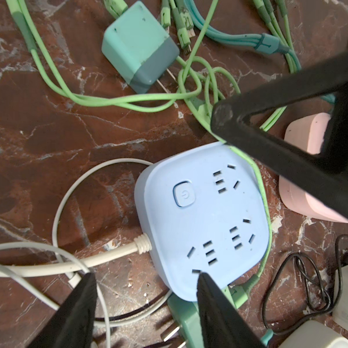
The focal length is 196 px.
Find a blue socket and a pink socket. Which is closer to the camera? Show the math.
Blue socket: pixel (201, 216), depth ~ 14.1 cm
Pink socket: pixel (304, 135), depth ~ 19.4 cm
Comparison: 14.1 < 19.4
Closer to the camera: blue socket
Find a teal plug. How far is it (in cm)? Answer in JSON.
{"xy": [138, 45], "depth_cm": 14.1}
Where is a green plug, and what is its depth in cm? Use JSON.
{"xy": [184, 319], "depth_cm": 13.9}
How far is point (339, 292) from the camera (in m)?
0.204
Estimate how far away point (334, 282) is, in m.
0.222
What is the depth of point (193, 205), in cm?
13.9
